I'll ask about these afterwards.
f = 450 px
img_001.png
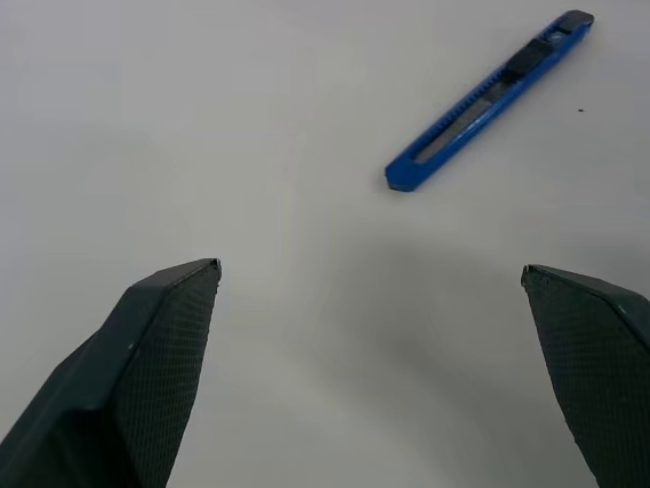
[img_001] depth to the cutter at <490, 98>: 18.5 centimeters.
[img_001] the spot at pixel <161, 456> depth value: 7.1 centimeters.
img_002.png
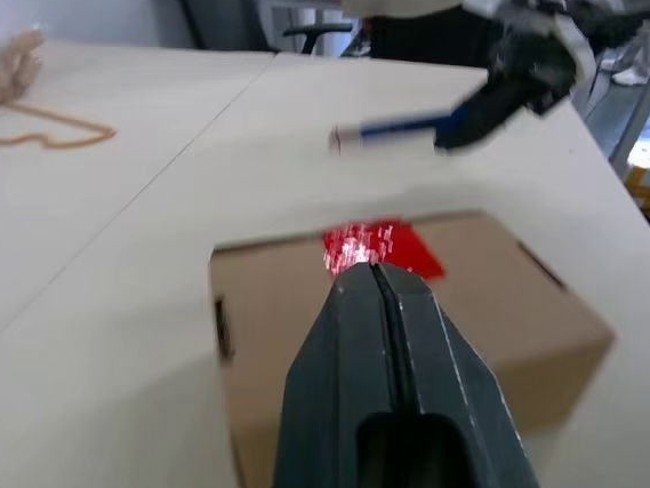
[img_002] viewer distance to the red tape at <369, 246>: 22.0 centimeters.
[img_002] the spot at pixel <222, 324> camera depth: 17.8 centimeters.
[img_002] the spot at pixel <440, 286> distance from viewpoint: 19.7 centimeters.
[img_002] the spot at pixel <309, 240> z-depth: 22.5 centimeters.
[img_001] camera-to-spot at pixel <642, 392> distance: 6.2 centimeters.
